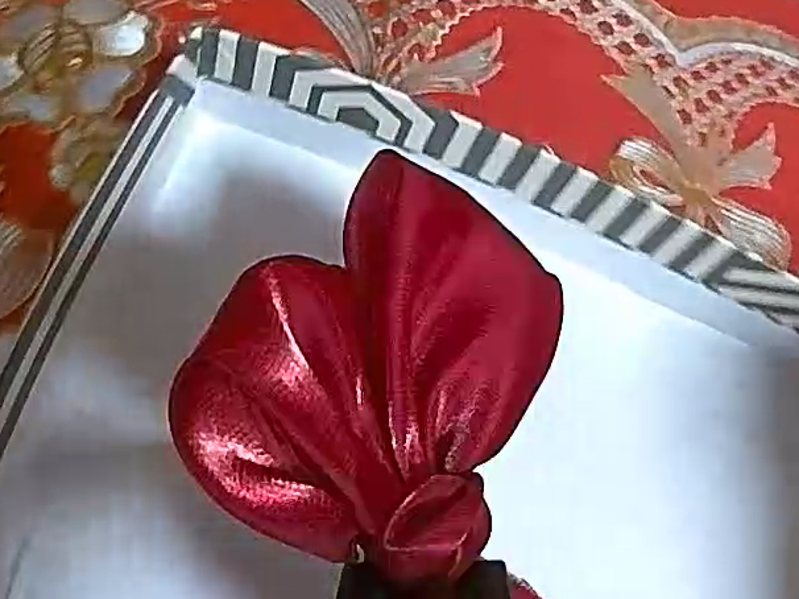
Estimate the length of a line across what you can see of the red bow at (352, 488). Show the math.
True size ≈ 4.7 cm
Edge pixels: (182, 457), (490, 514)
Apparent size = √((490 - 182)² + (514 - 457)²) = 313 px
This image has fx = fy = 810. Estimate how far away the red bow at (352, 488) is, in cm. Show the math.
Distance from the camera = focal length × true size / apparent size = 810 × 4.7 / 313 = 12.2 cm
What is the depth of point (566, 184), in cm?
19.4
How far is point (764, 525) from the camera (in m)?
0.215
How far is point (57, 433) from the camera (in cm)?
17.1
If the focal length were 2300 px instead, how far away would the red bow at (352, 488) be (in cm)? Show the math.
Distance from the camera = focal length × true size / apparent size = 2300 × 4.7 / 313 = 34.5 cm
